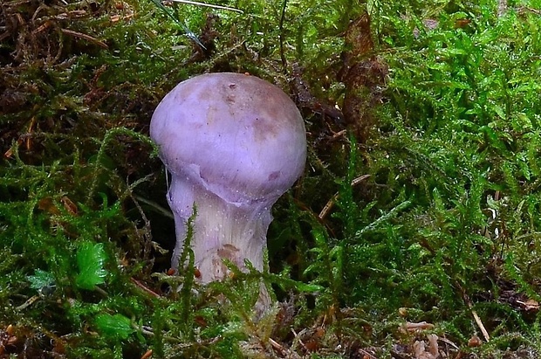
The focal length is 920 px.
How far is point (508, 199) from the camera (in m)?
0.357
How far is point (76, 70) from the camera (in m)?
0.330
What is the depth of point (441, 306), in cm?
31.3
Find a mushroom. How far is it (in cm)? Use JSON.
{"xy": [227, 165], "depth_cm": 29.1}
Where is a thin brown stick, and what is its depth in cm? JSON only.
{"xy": [336, 196], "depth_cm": 34.2}
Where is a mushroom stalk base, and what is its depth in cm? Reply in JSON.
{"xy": [219, 231], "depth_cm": 31.1}
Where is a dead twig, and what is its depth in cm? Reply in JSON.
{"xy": [85, 37], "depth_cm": 33.8}
